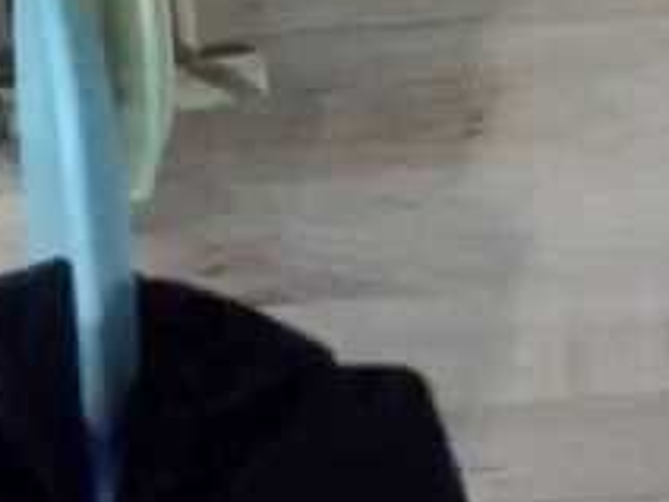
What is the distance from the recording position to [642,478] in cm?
46.9

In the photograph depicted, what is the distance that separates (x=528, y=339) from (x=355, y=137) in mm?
100

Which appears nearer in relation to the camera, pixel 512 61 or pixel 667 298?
pixel 512 61

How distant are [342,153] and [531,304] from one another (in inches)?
3.56

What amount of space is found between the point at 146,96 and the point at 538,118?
0.18 metres

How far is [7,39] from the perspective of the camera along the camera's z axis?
0.37 metres

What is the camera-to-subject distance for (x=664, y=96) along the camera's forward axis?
0.43m

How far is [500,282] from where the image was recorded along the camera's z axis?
0.44m

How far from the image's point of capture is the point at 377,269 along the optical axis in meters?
0.43

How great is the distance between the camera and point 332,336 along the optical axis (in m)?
0.43

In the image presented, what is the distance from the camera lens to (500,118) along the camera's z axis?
422 mm

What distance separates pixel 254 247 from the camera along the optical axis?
414 mm

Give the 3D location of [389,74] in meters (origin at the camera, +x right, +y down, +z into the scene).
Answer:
(0.018, -0.061, 0.409)

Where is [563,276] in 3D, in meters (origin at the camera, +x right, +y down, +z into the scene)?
(0.079, 0.009, 0.442)

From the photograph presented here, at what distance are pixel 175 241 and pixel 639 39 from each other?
0.571 feet

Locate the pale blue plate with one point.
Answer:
[74, 168]
